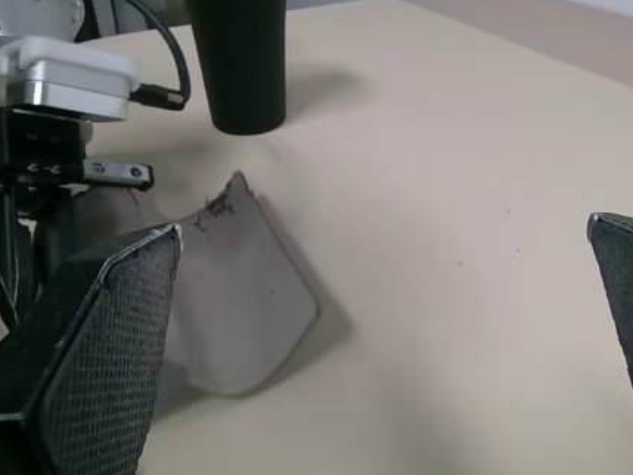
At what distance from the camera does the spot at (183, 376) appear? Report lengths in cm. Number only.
25.6

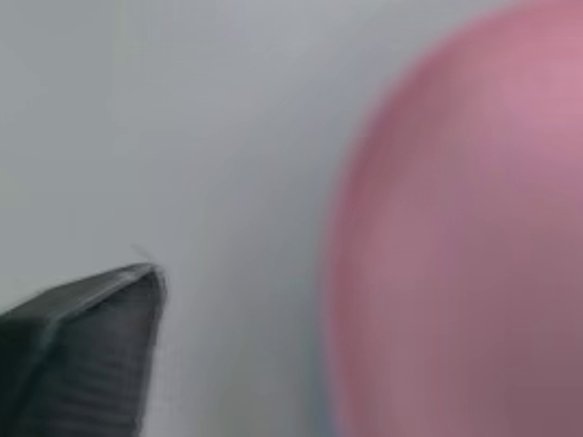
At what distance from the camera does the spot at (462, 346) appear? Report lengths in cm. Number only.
16.5

